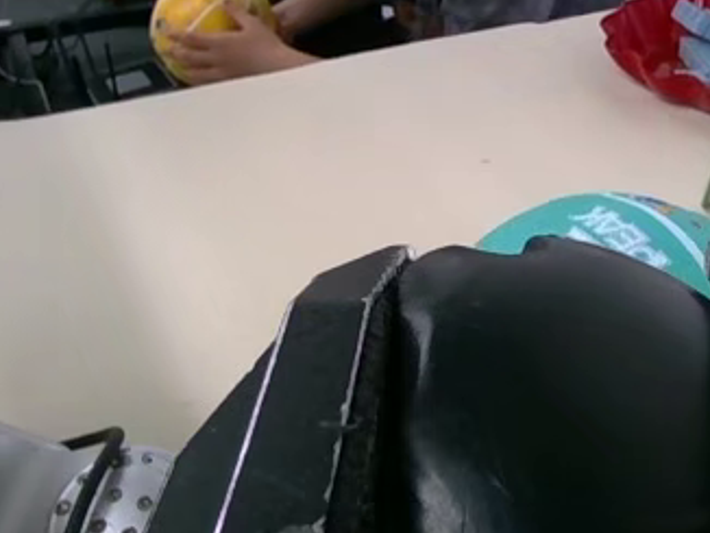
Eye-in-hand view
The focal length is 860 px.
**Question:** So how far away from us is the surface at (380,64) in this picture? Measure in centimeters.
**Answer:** About 88.6 centimeters.

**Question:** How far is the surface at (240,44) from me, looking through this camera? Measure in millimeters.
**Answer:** About 1234 millimeters.

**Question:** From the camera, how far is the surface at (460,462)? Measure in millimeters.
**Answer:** About 70 millimeters.

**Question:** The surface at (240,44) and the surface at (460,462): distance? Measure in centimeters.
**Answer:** About 122.4 centimeters.

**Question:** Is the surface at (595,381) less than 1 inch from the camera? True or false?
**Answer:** False.

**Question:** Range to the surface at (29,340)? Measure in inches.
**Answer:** About 22.5 inches.

